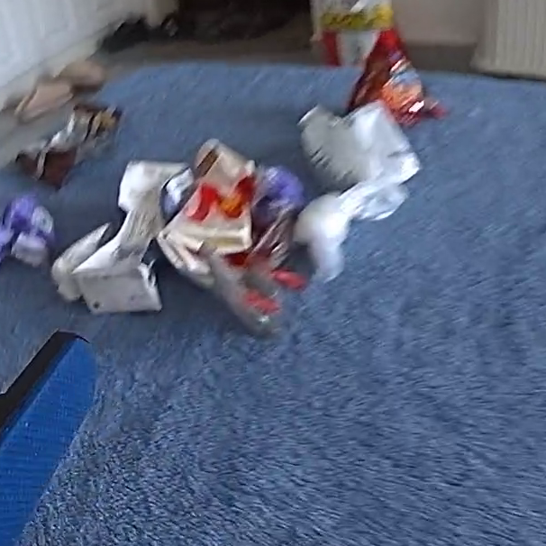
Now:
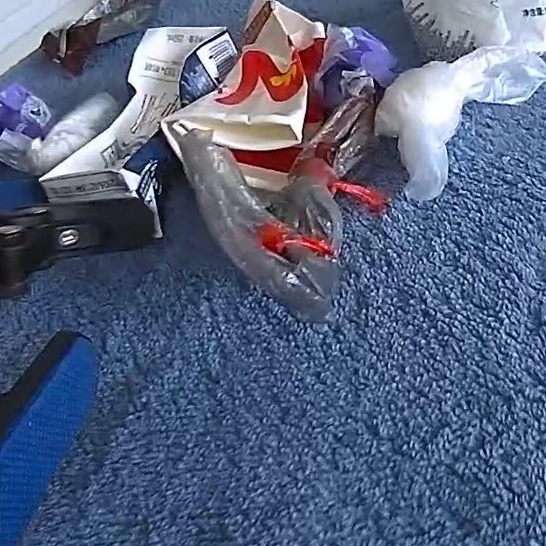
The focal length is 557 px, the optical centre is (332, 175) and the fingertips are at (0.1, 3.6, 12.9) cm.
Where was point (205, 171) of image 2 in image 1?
[198, 264]
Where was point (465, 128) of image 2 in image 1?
[350, 236]
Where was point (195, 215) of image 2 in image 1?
[189, 291]
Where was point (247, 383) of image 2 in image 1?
[233, 388]
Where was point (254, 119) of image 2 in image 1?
[218, 233]
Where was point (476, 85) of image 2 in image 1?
[357, 207]
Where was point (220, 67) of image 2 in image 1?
[182, 193]
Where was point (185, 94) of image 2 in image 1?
[164, 214]
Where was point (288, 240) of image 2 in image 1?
[257, 301]
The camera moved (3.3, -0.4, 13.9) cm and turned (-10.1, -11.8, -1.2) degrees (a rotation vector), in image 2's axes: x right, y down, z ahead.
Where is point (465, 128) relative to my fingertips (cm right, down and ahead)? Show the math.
Match in image 1: (350, 236)
Lens distortion: too large to triangulate
Depth: about 25.1 cm
Right of the camera = (x - centre x) * depth / focal length = (465 - 332) * 25.1 / 557 = 6.0 cm
Down from the camera = (y - centre y) * depth / focal length = (128 - 175) * 25.1 / 557 = -2.1 cm
Offset = (right, down, depth) - fingertips = (6.0, -2.1, 25.1) - (0.1, 3.6, 12.9) = (5.9, -5.7, 12.2) cm
Between the fingers? no
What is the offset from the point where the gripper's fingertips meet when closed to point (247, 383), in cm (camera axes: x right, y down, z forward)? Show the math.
Match in image 1: (233, 388)
Lens distortion: too large to triangulate
Depth: about 17.4 cm
Right of the camera: about -2.8 cm
Down from the camera: about 6.9 cm
Offset = (right, down, depth) - fingertips = (-2.8, 6.9, 17.4) - (0.1, 3.6, 12.9) = (-2.9, 3.3, 4.5) cm
Between the fingers? no
